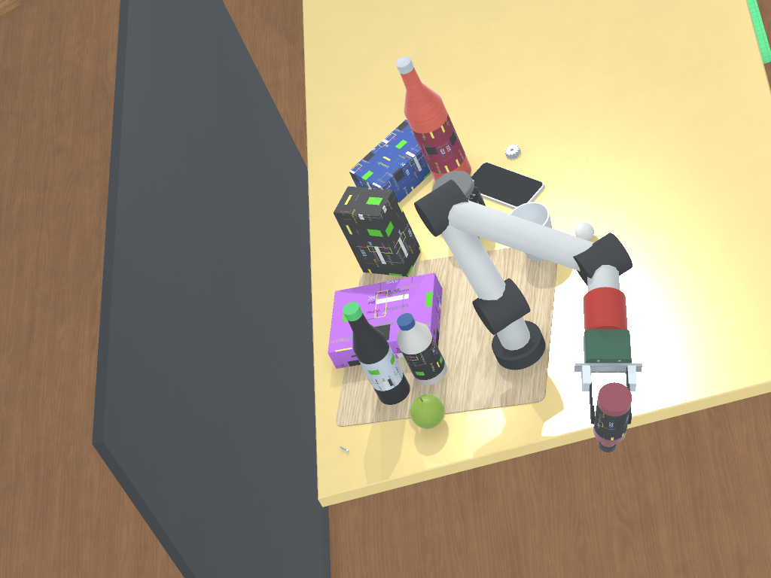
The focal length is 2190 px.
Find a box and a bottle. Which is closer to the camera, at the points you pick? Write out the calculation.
Box: at (393, 164), depth: about 425.6 cm
Bottle: at (376, 357), depth: about 383.1 cm
Depths: 383.1 < 425.6
Answer: bottle
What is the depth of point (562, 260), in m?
3.669
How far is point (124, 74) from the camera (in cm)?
436.0
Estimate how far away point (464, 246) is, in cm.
376.1
